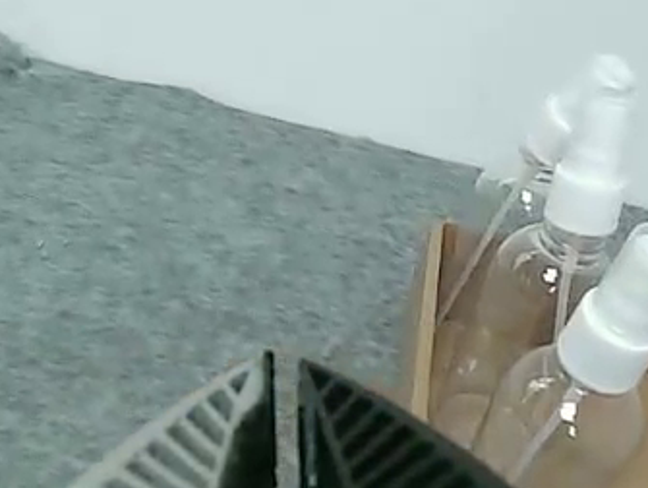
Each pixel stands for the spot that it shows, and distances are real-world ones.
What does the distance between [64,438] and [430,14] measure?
34.9 cm

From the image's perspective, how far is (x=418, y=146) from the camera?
607 mm

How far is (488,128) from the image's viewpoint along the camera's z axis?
595 millimetres

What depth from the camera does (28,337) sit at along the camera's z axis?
0.382 metres

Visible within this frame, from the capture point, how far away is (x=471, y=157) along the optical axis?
0.606m

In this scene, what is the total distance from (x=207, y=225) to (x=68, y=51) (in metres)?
0.212

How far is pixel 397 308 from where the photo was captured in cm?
44.8

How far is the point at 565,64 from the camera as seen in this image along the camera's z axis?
0.559 m

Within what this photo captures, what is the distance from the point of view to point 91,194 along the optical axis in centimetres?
47.1

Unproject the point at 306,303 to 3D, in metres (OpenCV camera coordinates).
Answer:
(-0.009, 0.030, 0.437)

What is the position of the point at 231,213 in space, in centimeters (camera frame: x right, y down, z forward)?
(-5.1, -1.6, 48.1)

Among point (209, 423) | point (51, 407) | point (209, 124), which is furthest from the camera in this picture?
point (209, 124)

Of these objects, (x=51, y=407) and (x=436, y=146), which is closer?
(x=51, y=407)

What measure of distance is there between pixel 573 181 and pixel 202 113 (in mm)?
308

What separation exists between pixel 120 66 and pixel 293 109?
120 millimetres

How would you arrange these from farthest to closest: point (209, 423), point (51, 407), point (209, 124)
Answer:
point (209, 124), point (51, 407), point (209, 423)

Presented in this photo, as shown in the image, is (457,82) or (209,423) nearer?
(209,423)

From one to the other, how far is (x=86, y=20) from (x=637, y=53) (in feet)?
1.184

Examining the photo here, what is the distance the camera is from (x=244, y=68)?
59.6cm

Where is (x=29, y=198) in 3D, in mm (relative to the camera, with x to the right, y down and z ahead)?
(-151, -23, 460)

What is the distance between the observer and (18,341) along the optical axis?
380mm

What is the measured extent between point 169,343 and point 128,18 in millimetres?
278
